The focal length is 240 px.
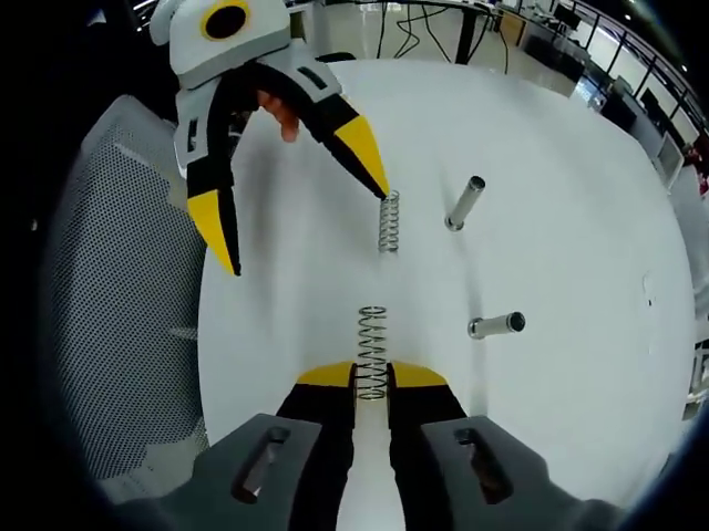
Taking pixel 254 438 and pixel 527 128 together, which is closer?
pixel 254 438

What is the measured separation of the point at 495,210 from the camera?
19.3 centimetres

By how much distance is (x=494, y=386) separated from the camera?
142 millimetres

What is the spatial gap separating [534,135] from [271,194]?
0.357 m

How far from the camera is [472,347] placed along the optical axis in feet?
0.508

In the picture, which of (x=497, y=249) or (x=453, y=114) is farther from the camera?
(x=453, y=114)

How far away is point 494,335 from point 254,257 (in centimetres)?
20.9

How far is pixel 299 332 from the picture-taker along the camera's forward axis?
6.51 inches

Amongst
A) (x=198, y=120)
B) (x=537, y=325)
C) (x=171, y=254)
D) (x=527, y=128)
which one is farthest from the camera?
(x=527, y=128)

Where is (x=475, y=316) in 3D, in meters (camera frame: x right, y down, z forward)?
(0.086, 0.043, 0.163)

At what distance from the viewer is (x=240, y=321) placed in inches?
6.68

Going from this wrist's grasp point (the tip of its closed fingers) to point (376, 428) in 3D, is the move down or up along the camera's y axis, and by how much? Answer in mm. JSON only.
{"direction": "down", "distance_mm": 59}

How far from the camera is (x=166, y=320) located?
0.161m

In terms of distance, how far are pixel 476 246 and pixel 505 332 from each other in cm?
8.8

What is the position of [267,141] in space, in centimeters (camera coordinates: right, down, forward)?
(-11.6, -14.6, 24.0)

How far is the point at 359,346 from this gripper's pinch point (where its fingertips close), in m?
0.035

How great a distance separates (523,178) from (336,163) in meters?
0.206

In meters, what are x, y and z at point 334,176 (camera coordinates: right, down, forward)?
(-0.028, -0.081, 0.212)

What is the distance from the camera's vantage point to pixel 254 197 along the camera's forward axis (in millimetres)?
211

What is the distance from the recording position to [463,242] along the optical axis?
0.184 meters

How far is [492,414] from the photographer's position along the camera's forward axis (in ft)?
0.440

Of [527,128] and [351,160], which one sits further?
[527,128]

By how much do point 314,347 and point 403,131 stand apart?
0.236m

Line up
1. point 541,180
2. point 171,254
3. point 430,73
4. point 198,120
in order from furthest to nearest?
point 430,73 > point 541,180 > point 171,254 > point 198,120

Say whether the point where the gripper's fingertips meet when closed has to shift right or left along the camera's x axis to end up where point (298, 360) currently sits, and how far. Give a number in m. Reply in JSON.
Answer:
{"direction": "left", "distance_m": 0.052}

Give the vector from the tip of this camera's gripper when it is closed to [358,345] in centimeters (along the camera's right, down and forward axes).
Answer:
(-0.8, -0.1, 3.5)

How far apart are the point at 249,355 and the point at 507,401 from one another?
210mm
